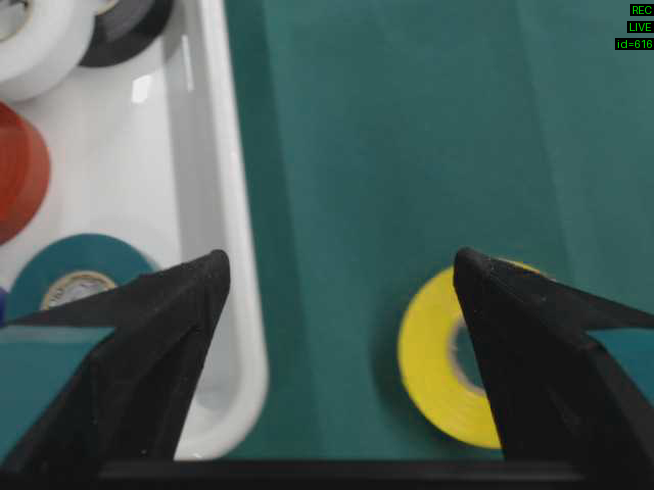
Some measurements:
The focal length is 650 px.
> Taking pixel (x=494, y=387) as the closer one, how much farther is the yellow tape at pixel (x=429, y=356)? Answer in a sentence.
The gap is 4.9 inches.
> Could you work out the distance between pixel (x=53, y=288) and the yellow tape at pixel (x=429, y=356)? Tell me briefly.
roughly 6.4 inches
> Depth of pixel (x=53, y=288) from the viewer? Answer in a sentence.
The camera is 11.1 inches from pixel (x=53, y=288).
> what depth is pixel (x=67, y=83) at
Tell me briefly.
Estimated at 13.0 inches.
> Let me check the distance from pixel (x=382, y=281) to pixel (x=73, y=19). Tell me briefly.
Roughly 7.2 inches in a straight line.
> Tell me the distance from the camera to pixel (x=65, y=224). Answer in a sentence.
It's about 12.2 inches away.
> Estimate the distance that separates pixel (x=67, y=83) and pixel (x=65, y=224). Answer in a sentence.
It comes to 3.0 inches.
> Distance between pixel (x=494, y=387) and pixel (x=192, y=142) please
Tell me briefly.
approx 8.5 inches
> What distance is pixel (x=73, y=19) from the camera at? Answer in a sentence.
The camera is 11.5 inches from pixel (x=73, y=19).
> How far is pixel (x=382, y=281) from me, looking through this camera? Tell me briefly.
Somewhere near 11.2 inches.
